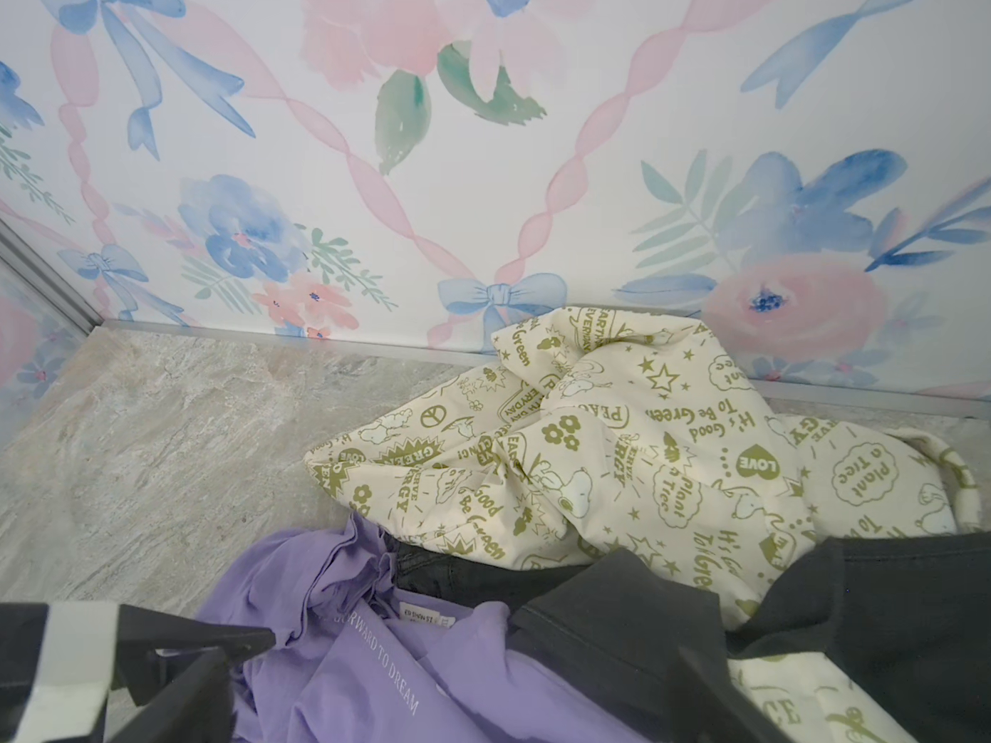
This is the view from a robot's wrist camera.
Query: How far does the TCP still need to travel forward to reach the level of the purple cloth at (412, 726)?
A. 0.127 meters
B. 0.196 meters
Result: A
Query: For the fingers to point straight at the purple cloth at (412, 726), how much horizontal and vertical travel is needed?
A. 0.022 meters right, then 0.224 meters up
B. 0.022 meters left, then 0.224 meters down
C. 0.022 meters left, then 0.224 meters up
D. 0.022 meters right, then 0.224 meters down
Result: B
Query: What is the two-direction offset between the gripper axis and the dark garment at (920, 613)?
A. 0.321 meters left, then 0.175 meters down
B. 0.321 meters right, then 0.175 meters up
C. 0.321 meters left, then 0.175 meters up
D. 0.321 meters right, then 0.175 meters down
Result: D
